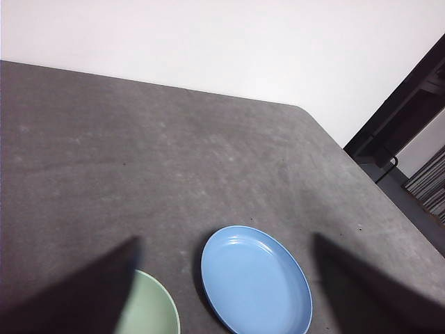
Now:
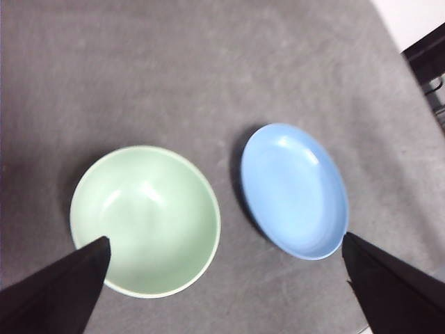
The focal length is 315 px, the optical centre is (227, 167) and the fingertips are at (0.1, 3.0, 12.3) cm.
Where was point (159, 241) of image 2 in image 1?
out of view
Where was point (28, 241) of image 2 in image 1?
out of view
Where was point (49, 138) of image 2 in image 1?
[29, 275]
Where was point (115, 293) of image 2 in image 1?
out of view
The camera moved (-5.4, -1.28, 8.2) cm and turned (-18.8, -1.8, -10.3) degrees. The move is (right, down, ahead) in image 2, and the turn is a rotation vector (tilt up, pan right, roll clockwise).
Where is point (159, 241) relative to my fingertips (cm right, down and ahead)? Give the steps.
Match in image 1: out of view, so can't triangulate
Estimated depth ≈ 32.8 cm
Right of the camera = (x − centre x) × depth / focal length = (159 − 227) × 32.8 / 315 = -7.1 cm
Down from the camera = (y − centre y) × depth / focal length = (241 − 167) × 32.8 / 315 = 7.7 cm
Offset = (right, down, depth) − fingertips = (-7.1, 7.7, 32.8) − (0.1, 3.0, 12.3) = (-7.2, 4.7, 20.5) cm
Between the fingers? no
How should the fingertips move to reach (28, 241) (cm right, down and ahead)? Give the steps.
Match in image 1: out of view, so can't triangulate
Estimated depth ≈ 27.3 cm
Right of the camera = (x − centre x) × depth / focal length = (28 − 227) × 27.3 / 315 = -17.2 cm
Down from the camera = (y − centre y) × depth / focal length = (241 − 167) × 27.3 / 315 = 6.4 cm
Offset = (right, down, depth) − fingertips = (-17.2, 6.4, 27.3) − (0.1, 3.0, 12.3) = (-17.3, 3.4, 15.0) cm
Between the fingers? no
